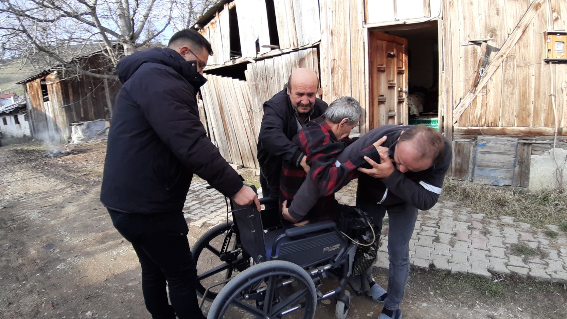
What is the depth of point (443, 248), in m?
3.459
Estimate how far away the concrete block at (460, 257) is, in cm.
327.0
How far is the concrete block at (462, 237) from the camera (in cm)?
373.3
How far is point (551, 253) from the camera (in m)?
3.254
